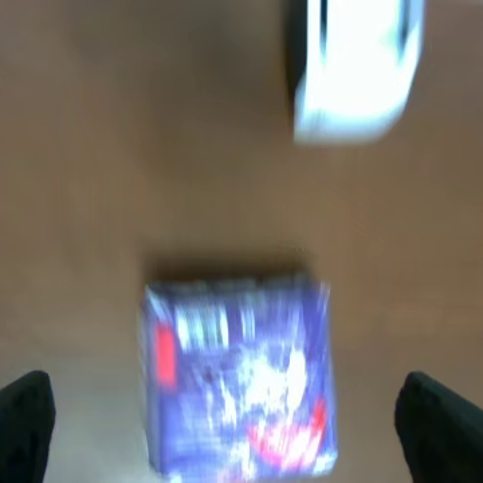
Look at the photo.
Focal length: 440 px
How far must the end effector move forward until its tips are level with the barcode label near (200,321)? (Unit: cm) Estimated 16.6 cm.
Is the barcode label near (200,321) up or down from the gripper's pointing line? Move down.
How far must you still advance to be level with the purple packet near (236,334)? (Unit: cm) About 16.3 cm.
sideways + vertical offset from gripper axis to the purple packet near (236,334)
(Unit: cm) You'd move 1.0 cm right and 11.1 cm down.
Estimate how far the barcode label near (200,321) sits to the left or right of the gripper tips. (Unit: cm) 1.4 cm left, more or less.
